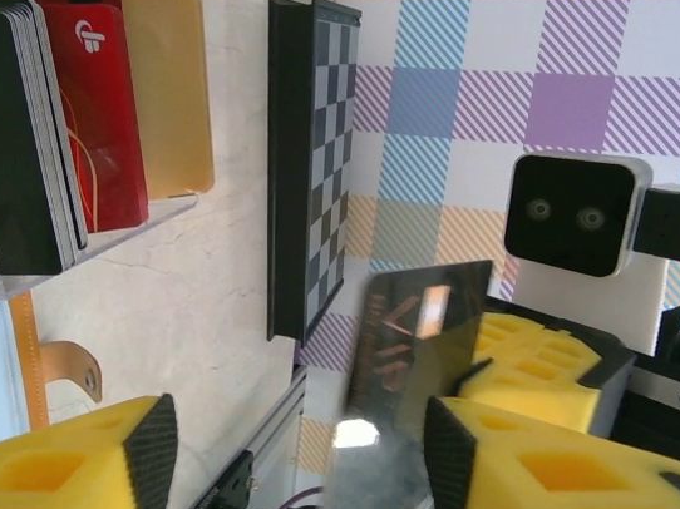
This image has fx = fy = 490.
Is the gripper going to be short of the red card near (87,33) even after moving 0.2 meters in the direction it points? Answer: no
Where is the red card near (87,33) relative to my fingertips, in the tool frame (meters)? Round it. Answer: 0.07 meters to the left, 0.06 meters up, 0.12 meters forward.
